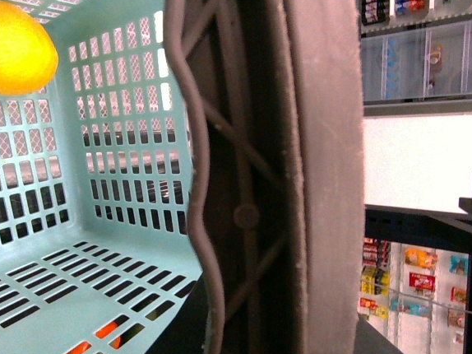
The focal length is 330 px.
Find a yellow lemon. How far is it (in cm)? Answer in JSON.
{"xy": [6, 44], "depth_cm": 22.6}
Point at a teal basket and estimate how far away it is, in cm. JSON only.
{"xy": [118, 248], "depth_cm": 31.2}
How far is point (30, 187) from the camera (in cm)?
30.4
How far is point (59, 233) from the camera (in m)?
0.33
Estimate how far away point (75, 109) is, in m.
0.31
